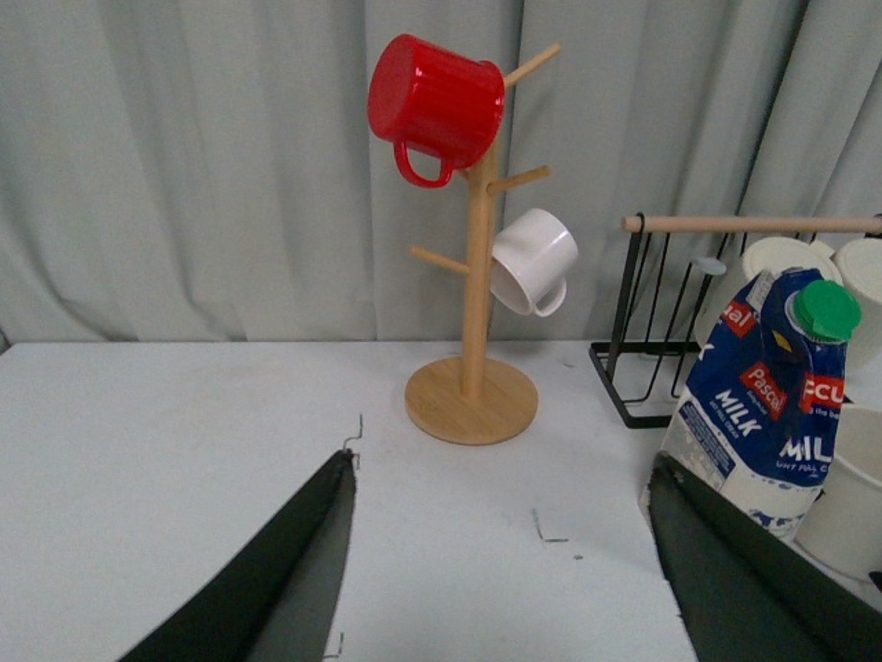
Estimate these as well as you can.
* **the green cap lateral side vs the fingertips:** Right
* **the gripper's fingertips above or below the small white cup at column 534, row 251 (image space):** Below
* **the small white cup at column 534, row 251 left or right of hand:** Right
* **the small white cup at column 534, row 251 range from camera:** 45.0 cm
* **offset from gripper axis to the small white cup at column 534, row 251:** Right 6.8 cm, down 9.4 cm
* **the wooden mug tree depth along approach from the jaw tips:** 33.8 cm
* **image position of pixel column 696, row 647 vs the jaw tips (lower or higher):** Lower
